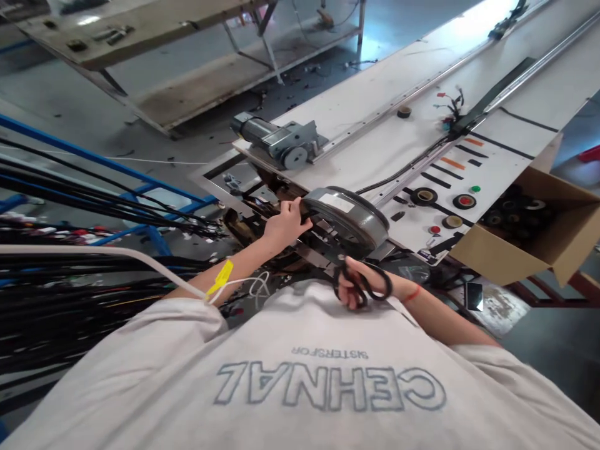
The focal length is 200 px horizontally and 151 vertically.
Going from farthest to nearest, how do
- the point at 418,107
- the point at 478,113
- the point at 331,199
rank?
the point at 418,107, the point at 478,113, the point at 331,199

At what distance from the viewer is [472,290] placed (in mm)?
883

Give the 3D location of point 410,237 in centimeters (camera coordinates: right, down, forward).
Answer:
(30.2, 4.4, 49.3)

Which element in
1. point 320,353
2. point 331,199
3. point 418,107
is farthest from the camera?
point 418,107

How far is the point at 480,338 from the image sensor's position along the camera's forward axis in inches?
10.20

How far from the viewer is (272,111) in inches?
81.49

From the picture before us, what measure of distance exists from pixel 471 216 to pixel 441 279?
3.544ft

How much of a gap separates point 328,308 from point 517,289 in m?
1.22

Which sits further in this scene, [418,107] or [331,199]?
[418,107]

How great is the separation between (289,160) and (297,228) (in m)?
0.28

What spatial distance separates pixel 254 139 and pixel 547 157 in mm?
1276

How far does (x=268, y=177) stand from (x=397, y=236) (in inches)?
24.04

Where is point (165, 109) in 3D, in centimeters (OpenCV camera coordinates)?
(-104.8, -122.1, 182.4)

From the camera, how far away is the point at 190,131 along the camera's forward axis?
203.2cm

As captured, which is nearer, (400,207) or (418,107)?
(400,207)

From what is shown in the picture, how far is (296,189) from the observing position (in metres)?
0.83

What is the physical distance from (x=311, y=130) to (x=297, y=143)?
0.07m

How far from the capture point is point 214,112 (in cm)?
199.3

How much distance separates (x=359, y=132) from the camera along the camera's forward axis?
64.2 cm

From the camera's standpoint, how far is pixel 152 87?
1.85 meters

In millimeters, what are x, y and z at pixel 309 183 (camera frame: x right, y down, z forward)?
(34, -170, 610)

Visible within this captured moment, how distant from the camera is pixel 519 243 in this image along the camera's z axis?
0.72m
